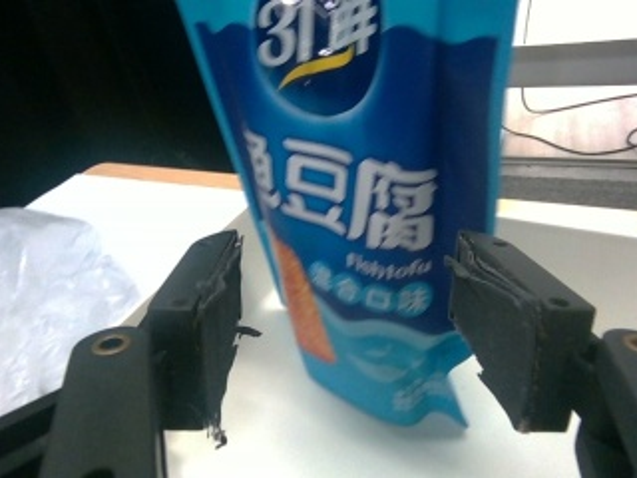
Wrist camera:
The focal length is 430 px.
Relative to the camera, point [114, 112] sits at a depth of 146.6 centimetres.
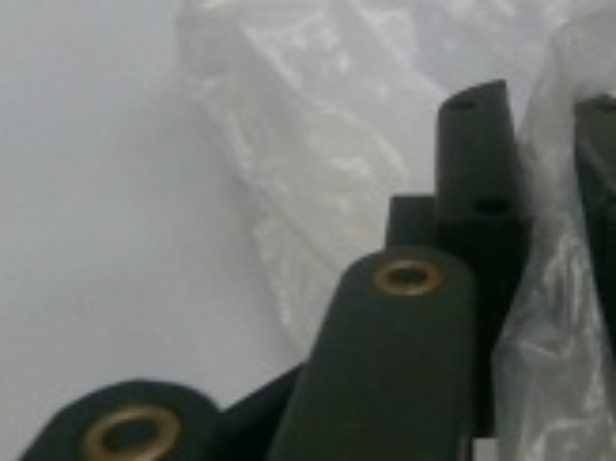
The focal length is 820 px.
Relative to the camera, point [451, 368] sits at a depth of 6.4 centimetres.
